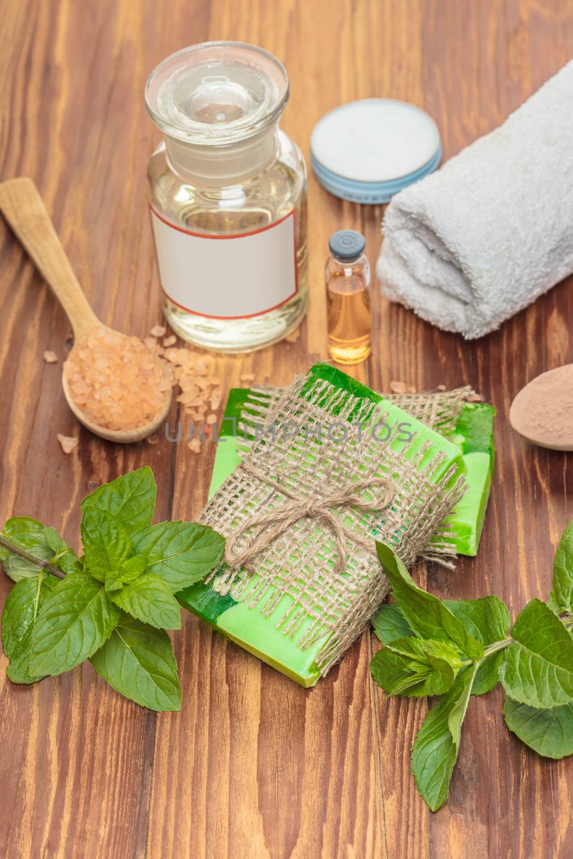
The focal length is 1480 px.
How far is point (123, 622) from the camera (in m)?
0.487
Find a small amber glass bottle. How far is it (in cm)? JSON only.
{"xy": [349, 298], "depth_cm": 57.2}
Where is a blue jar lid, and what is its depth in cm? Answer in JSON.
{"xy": [374, 148], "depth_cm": 62.9}
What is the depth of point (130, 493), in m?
0.489
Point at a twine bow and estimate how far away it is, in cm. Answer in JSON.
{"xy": [310, 512], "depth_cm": 50.4}
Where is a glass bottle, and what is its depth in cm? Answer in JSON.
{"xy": [227, 197], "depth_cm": 55.1}
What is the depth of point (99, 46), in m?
0.693
